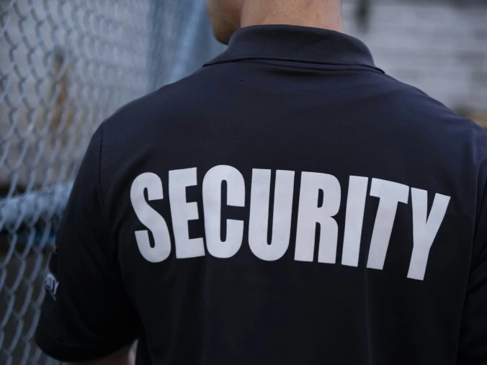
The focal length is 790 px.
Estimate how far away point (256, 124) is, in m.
0.779
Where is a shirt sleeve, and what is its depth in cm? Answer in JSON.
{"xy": [85, 278], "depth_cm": 85.8}
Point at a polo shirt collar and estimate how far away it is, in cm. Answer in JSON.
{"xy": [296, 45], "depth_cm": 80.7}
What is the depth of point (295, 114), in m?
0.775
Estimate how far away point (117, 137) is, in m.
0.809
